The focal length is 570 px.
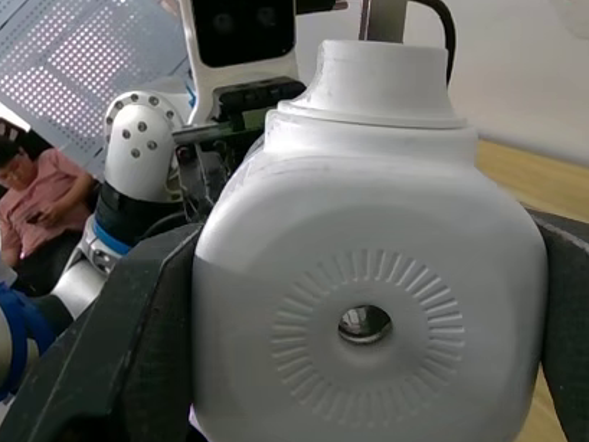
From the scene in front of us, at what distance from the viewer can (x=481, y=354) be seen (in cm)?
8.8

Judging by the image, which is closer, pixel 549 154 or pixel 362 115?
pixel 362 115

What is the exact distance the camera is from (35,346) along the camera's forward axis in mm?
351

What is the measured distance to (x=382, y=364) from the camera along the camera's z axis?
9.1 centimetres

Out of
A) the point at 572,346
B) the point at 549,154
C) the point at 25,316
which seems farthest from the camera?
the point at 549,154

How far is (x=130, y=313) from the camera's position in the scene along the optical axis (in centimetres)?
7.1

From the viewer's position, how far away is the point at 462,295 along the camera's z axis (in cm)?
8.6

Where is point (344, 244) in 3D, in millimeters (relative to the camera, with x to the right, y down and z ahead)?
(8, 3, 85)

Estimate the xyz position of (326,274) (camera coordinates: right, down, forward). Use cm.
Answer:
(0.5, 0.8, 8.6)

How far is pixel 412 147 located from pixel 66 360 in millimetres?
57

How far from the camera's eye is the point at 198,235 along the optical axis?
96 millimetres

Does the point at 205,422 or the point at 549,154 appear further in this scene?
the point at 549,154

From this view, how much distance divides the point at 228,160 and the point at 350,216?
0.153 metres

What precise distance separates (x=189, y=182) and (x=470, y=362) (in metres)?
0.163

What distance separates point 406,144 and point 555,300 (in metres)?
0.034

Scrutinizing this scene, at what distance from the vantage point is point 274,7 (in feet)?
0.742

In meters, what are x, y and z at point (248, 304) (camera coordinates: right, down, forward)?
(-0.007, 0.013, 0.087)

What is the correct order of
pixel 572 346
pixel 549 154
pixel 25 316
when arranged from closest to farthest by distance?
pixel 572 346, pixel 25 316, pixel 549 154

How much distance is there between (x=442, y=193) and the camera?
3.27 inches

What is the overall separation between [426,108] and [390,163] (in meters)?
0.013

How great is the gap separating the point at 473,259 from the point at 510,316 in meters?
0.011

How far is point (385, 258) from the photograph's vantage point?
8.5 centimetres
